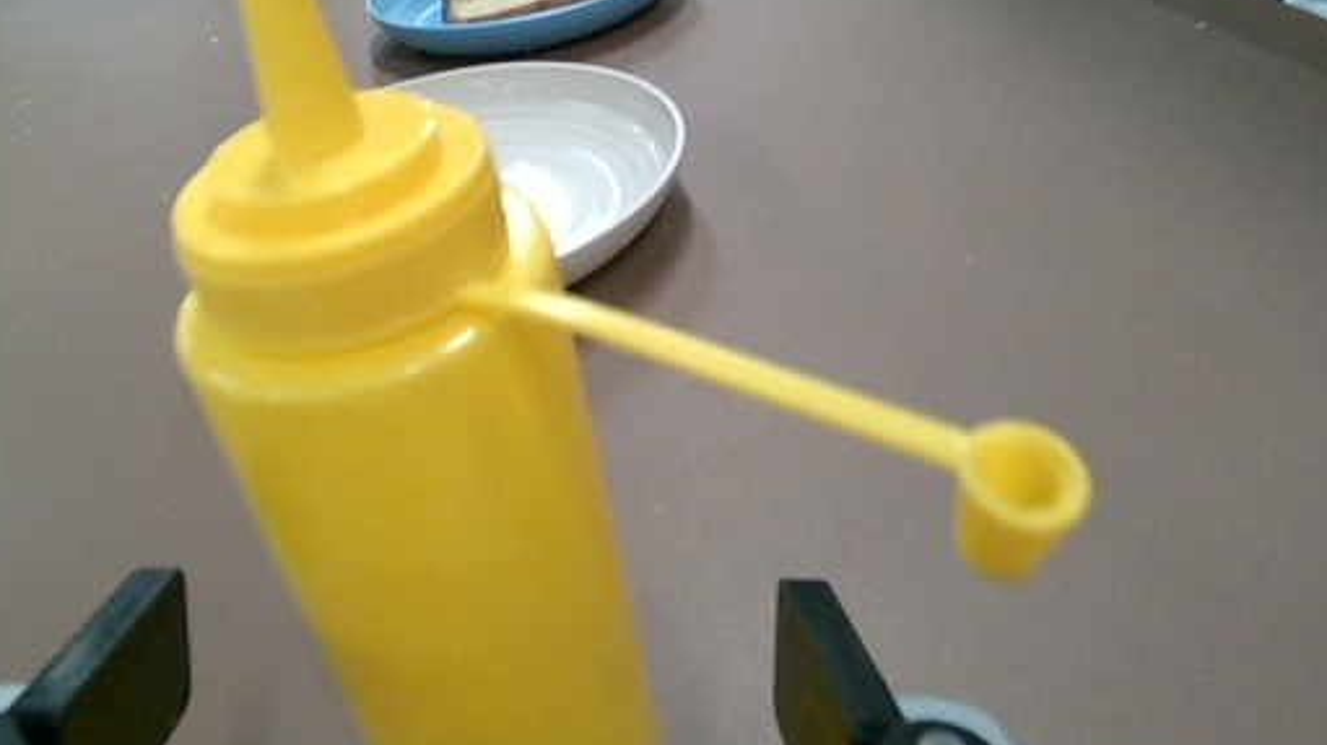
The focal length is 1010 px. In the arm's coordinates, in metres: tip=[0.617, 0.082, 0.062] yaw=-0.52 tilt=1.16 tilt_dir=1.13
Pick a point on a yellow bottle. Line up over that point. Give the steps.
Yellow bottle: pixel (403, 429)
Spot straight below the gripper: (490, 598)
Error right in the image ≈ 0.005 m (measured parallel to the ground, though from here the point appears left of the landing spot)
Error up in the image ≈ -0.027 m (measured parallel to the ground, though from here the point appears above the landing spot)
Image right, in the arm's axes = (cos(yaw), sin(yaw)) = (cos(-0.52), sin(-0.52)) = (0.868, -0.497)
Image up, in the arm's axes = (-sin(yaw), cos(yaw)) = (0.497, 0.868)
Move = error right × image right + error up × image up = 0.005 × (0.868, -0.497) + (-0.027) × (0.497, 0.868) = (-0.009, -0.026) m
Goal = tip + move = (0.617, 0.082) + (-0.009, -0.026) = (0.608, 0.056) m
Length of the move = √((-0.009)² + (-0.026)²) = 0.028 m
Lined up before the move (within 0.02 m)? 0.028 ≥ 0.02, so no
